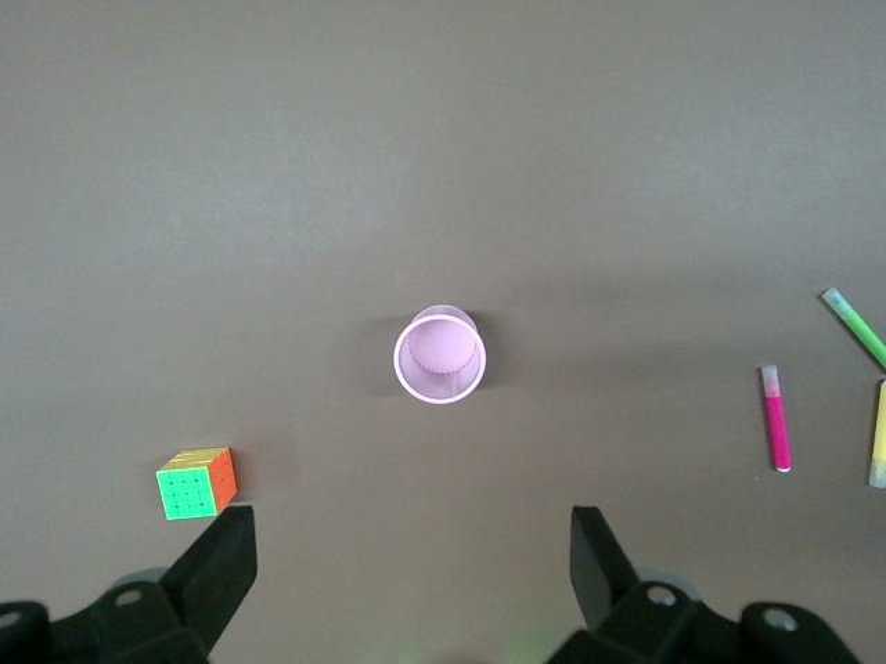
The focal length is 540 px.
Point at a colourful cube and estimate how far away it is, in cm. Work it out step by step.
Pixel: (198, 484)
Edges: (192, 450), (201, 516)
Size in the image = sqrt((201 - 192)**2 + (516 - 450)**2) = 67 px
True size ~ 7.8 cm
Depth = focal length * true size / size in the image = 540 * 7.8 / 67 = 62.9 cm
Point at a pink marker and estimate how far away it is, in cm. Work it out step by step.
Pixel: (770, 374)
Edges: (769, 365), (783, 472)
Size in the image = sqrt((783 - 769)**2 + (472 - 365)**2) = 108 px
True size ~ 13.3 cm
Depth = focal length * true size / size in the image = 540 * 13.3 / 108 = 66.5 cm
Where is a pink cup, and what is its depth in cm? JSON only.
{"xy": [438, 352], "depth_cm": 61.7}
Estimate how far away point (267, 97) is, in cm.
57.6
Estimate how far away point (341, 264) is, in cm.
60.9
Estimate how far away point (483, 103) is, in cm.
57.4
